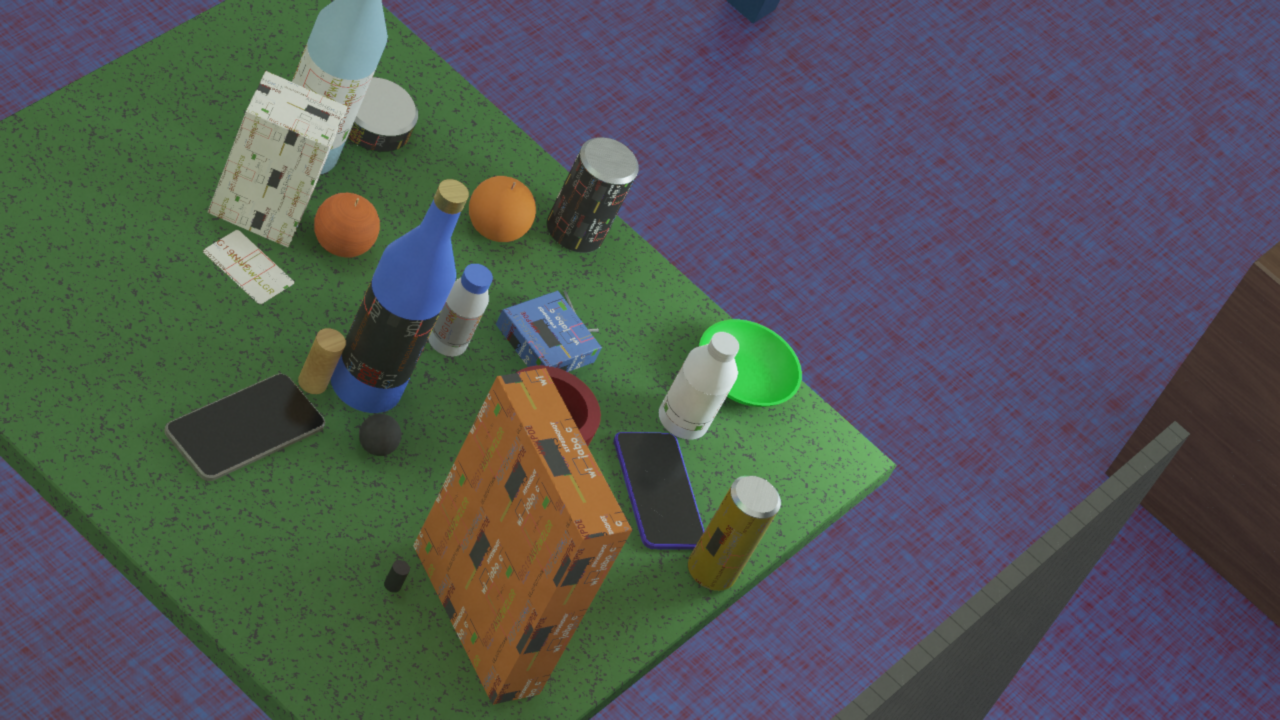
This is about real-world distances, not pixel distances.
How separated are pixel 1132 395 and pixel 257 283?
2.092 meters

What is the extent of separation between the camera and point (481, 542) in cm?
350.0

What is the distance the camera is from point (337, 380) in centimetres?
370.6

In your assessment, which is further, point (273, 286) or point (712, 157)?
point (712, 157)

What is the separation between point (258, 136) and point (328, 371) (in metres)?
0.254

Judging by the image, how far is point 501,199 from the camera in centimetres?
388.2

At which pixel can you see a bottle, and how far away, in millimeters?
[400, 308], 3595 millimeters

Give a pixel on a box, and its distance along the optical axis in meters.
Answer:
[276,158], 3.734 meters

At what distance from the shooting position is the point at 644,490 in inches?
148.09

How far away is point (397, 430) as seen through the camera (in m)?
3.659

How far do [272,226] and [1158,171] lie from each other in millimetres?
2410

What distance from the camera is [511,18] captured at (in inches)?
219.79

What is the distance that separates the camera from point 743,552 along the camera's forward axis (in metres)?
3.667

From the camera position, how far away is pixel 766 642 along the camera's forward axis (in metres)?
4.961

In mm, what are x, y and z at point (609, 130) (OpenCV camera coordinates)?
(-46, -346, 5499)

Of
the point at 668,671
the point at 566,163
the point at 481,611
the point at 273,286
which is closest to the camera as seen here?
the point at 481,611

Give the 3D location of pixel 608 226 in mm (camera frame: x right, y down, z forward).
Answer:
(-34, -144, 3939)

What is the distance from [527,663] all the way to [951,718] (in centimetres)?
53.1

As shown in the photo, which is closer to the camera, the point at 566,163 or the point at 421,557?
the point at 421,557
